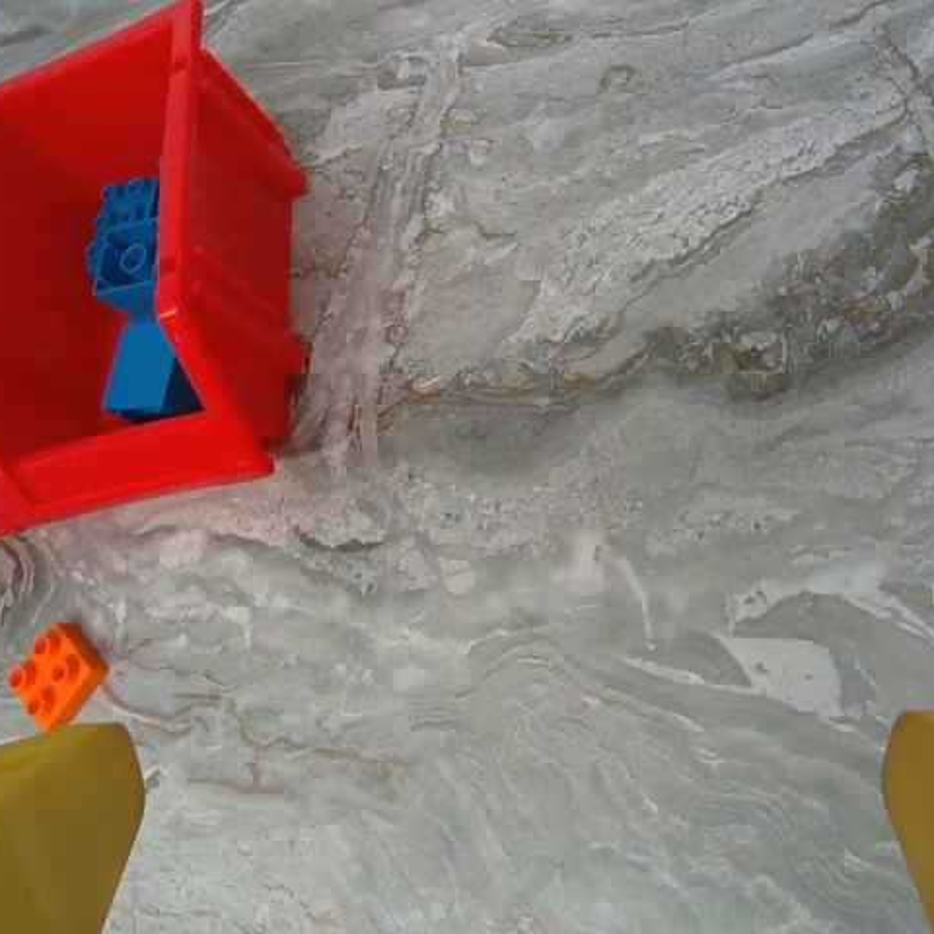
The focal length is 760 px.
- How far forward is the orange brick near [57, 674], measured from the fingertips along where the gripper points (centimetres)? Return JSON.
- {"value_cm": 16.8}
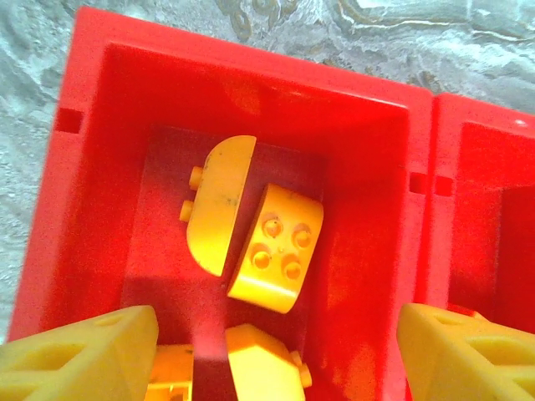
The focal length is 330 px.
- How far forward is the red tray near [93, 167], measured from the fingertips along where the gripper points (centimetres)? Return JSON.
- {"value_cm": 2.6}
